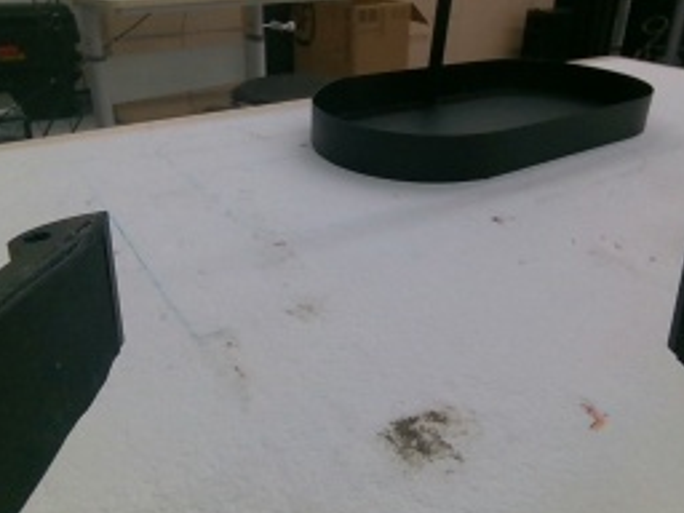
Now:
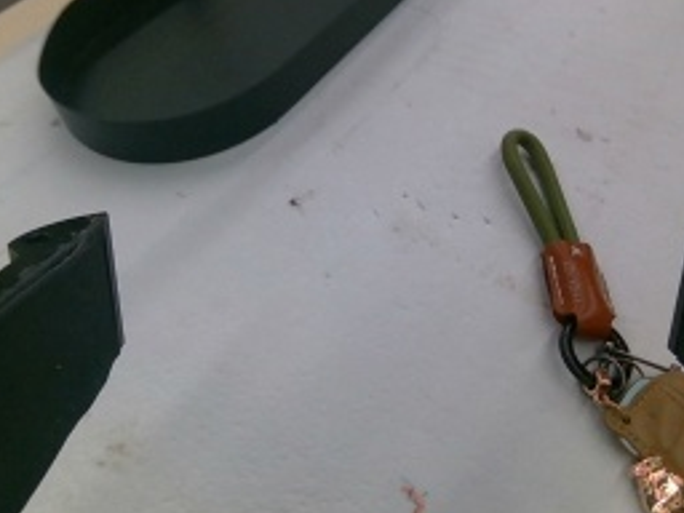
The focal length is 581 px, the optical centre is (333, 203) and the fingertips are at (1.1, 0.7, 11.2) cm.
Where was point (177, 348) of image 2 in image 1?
[374, 268]
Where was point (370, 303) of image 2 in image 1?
[561, 285]
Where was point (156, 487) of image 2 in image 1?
[334, 338]
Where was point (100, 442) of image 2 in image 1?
[293, 300]
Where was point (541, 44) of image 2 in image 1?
out of view
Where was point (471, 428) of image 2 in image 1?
[663, 386]
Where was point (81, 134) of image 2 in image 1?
[323, 147]
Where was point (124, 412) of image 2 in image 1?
[318, 290]
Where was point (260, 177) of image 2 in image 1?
[468, 201]
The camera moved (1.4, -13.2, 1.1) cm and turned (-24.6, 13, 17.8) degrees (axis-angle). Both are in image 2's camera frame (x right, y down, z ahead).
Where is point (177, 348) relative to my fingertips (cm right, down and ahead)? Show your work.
Match in image 1: (374, 268)
Lens distortion: small
Without the rotation = (374, 268) rotated by (24.6, -13, -17.8) degrees = (218, 19)
Parallax in y = 19 - 348 = -329 px
Pixels from centre = 19 - 203 = -184 px
Depth = (focal length * move down - pixels from centre * move ahead) / parallax = (581 * (-13.2) - (-184) * 1.1) / (-329) = (-7669.2 - (-202.4)) / (-329) = -7466.8 / (-329) = 22.7 cm
Right of the camera = (x - centre x) * depth / focal length = (177 - 333) * 22.7 / 581 = -6.1 cm
Down from the camera = (y - centre y) * depth / focal length = (348 - 203) * 22.7 / 581 = 5.7 cm
From the fingertips = (right, down, depth) - fingertips = (-6.1, 5.7, 22.7) - (1.1, 0.7, 11.2) = (-7.2, 5.0, 11.5) cm
Is that point where the fingertips would close? no
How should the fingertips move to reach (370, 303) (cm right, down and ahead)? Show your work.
Match in image 1: (561, 285)
Lens distortion: small
Without the rotation = (561, 285) rotated by (24.6, -13, -17.8) degrees = (402, -19)
Parallax in y = -19 - 303 = -322 px
Pixels from centre = -19 - 203 = -222 px
Depth = (focal length * move down - pixels from centre * move ahead) / parallax = (581 * (-13.2) - (-222) * 1.1) / (-322) = (-7669.2 - (-244.2)) / (-322) = -7425 / (-322) = 23.1 cm
Right of the camera = (x - centre x) * depth / focal length = (370 - 333) * 23.1 / 581 = 1.5 cm
Down from the camera = (y - centre y) * depth / focal length = (303 - 203) * 23.1 / 581 = 4.0 cm
From the fingertips = (right, down, depth) - fingertips = (1.5, 4.0, 23.1) - (1.1, 0.7, 11.2) = (0.4, 3.3, 11.9) cm
Is that point where the fingertips would close? no
